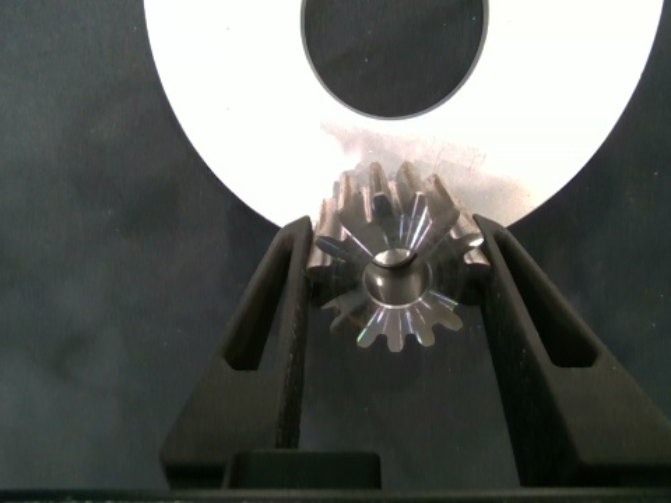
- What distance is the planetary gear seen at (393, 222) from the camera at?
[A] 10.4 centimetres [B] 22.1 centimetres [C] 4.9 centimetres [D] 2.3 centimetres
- A
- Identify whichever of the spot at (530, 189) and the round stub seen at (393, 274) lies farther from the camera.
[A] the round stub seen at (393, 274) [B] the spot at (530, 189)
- B
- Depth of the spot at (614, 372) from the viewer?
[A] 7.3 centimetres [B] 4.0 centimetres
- A
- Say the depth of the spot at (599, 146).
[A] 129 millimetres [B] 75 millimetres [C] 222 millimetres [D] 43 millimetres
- A
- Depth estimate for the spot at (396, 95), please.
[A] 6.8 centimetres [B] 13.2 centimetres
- B
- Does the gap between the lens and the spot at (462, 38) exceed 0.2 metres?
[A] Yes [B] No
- B
